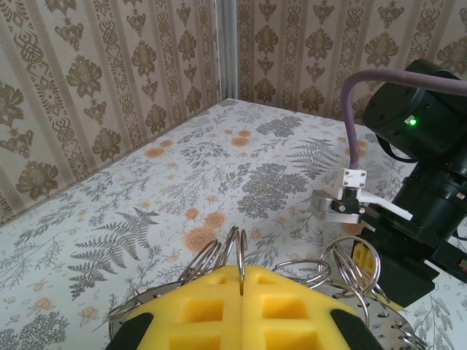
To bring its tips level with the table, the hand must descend 217 mm.
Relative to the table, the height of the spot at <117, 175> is 0 mm.
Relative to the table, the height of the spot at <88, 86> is 141 mm.
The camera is 299 mm above the table.
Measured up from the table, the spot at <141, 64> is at 150 mm.
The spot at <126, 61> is 165 mm above the table.
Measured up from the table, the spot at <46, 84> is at 164 mm.
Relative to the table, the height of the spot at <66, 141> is 64 mm.
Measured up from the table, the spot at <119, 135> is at 27 mm.
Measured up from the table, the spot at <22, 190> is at 18 mm.
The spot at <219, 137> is 0 mm above the table.
